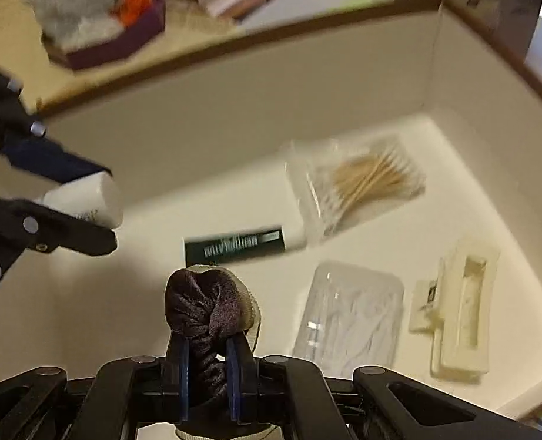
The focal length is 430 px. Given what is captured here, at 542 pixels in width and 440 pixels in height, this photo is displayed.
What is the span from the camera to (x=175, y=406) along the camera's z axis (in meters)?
0.09

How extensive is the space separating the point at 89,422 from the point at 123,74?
220mm

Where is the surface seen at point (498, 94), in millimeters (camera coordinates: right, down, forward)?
(156, -85, 262)

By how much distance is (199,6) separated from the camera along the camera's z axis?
1.01m

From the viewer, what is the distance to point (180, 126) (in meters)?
0.29

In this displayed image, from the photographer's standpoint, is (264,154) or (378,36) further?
(264,154)

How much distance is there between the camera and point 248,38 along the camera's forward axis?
0.830ft

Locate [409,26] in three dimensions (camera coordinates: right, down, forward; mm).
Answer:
(102, -137, 283)

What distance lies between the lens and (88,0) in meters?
0.90

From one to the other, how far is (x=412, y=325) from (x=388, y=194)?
0.10 meters

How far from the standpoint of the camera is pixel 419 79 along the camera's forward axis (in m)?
0.33

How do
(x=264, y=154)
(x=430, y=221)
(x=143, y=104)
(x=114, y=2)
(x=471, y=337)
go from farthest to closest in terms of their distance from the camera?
(x=114, y=2) > (x=264, y=154) > (x=430, y=221) > (x=143, y=104) > (x=471, y=337)

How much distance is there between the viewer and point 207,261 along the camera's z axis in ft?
0.97

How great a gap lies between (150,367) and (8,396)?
3.5cm

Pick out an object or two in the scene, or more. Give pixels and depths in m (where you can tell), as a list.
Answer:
- clear plastic case (350, 316)
- dark scrunchie (208, 305): 0.131 m
- box (502, 23): 0.310 m
- green tube (236, 244): 0.296 m
- clear glossy bag (361, 180)

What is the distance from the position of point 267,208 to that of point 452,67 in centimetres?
17.8

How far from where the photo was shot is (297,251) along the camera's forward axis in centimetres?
30.3

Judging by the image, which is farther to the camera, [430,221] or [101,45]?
[101,45]
